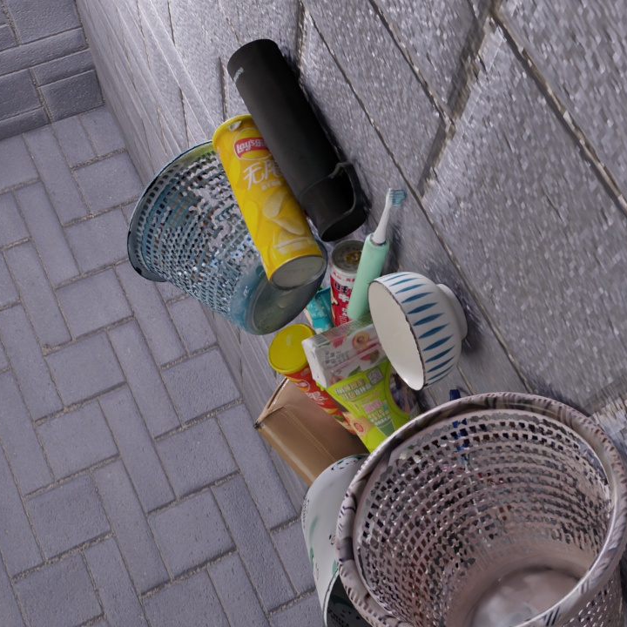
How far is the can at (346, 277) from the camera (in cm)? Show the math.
Opposite edges: (350, 239), (335, 326)
True size across the line of sight ≈ 10.9 cm
Size in the image = √((350 − 335)² + (326 − 239)²) = 88 px
Focal length ≈ 800 px
Distance from the camera = focal length × true size / size in the image = 800 × 10.9 / 88 = 99.1 cm
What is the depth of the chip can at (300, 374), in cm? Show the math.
Opposite edges: (303, 323), (351, 433)
True size across the line of sight ≈ 16.6 cm
Size in the image = √((351 − 303)² + (433 − 323)²) = 120 px
Distance from the camera = focal length × true size / size in the image = 800 × 16.6 / 120 = 110.7 cm
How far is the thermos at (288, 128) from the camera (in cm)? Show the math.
Opposite edges: (241, 47), (353, 231)
True size across the line of sight ≈ 24.8 cm
Size in the image = √((353 − 241)² + (231 − 47)²) = 215 px
Distance from the camera = focal length × true size / size in the image = 800 × 24.8 / 215 = 92.3 cm
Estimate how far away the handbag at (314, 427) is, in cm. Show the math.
Opposite edges: (283, 378), (364, 452)
True size across the line of sight ≈ 16.8 cm
Size in the image = √((364 − 283)² + (452 − 378)²) = 110 px
Distance from the camera = focal length × true size / size in the image = 800 × 16.8 / 110 = 122.2 cm
